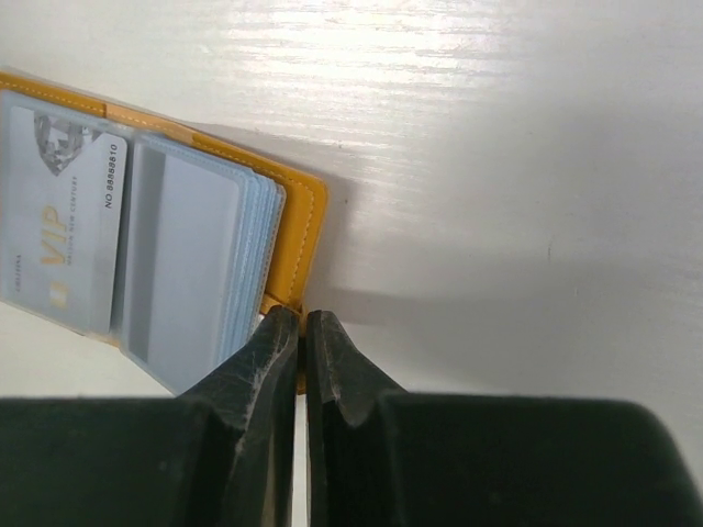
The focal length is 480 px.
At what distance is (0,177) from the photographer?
0.606 ft

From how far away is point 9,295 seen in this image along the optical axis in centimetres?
20.2

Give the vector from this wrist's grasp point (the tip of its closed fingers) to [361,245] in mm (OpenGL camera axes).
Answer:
(19, 24, -23)

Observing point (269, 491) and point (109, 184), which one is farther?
point (109, 184)

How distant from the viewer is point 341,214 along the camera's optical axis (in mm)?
170

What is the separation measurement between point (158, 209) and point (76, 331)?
0.079 m

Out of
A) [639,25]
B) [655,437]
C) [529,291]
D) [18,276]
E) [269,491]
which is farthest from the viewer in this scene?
[18,276]

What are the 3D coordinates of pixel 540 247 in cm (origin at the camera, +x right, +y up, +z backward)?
(6.1, 0.5, -15.8)

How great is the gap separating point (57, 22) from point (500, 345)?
206mm

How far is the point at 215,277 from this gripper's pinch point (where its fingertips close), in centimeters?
3.6

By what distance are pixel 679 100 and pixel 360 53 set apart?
0.302ft

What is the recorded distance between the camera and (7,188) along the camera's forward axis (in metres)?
0.185

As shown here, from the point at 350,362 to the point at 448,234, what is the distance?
80mm

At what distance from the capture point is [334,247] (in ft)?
0.570

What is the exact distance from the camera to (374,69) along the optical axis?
0.504 ft

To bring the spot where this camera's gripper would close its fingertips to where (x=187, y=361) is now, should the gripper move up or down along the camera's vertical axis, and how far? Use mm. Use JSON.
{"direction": "down", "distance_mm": 20}

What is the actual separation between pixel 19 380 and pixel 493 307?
23.7 centimetres

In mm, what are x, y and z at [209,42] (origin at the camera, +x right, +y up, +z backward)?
(-50, 78, -162)

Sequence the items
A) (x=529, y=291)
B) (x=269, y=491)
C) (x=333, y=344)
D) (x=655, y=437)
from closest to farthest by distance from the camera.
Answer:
(x=655, y=437), (x=269, y=491), (x=333, y=344), (x=529, y=291)

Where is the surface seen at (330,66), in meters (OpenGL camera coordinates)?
(-0.007, 0.065, -0.156)

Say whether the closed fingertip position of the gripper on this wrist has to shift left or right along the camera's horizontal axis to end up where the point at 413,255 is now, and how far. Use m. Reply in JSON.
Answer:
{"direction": "right", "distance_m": 0.037}

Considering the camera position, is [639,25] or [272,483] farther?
[639,25]

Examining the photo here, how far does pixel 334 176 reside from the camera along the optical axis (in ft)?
0.545

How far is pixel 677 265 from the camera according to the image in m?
0.151

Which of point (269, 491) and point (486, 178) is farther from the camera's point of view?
point (486, 178)

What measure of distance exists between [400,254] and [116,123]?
0.116 metres

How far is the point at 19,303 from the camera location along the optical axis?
0.662 feet
